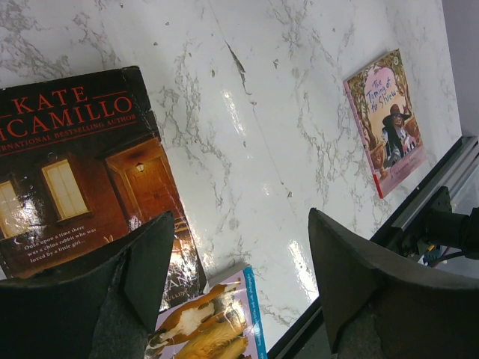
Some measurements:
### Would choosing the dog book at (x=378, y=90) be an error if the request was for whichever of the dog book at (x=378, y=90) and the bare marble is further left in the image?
Yes

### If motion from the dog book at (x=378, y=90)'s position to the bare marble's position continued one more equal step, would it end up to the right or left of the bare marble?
Left

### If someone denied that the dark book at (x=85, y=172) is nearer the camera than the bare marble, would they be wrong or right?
Wrong

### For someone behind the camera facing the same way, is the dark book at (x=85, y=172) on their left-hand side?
Yes

